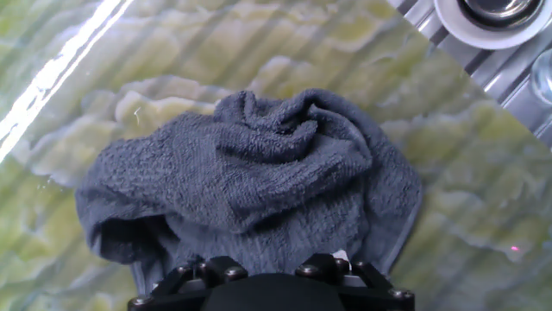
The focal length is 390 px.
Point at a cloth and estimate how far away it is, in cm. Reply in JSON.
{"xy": [267, 182], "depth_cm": 26.7}
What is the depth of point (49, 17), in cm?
36.2
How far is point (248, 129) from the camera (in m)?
0.272
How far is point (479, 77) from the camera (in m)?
0.348
